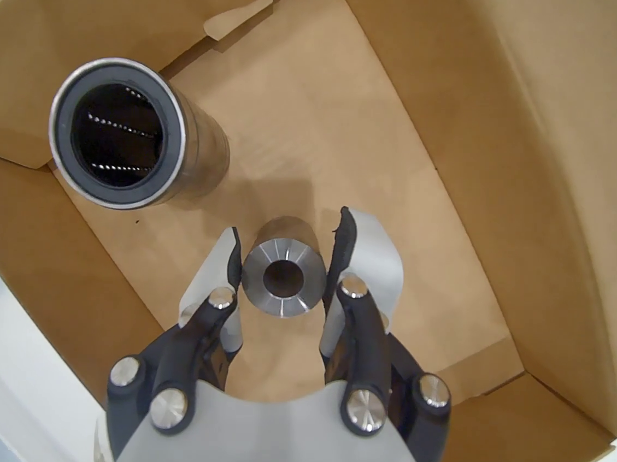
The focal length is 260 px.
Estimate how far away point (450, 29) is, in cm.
7.8
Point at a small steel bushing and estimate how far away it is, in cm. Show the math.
Location: (280, 279)
Endpoints: (244, 266), (324, 266)
Size in the image = 324 − 244 = 80 px
Actual size ≈ 3.3 cm
Depth = focal length × actual size ÷ size in the image = 260 × 3.3 ÷ 80 = 10.7 cm
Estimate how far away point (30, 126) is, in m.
0.127
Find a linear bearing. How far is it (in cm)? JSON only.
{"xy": [116, 132], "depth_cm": 10.4}
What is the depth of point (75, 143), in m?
0.087
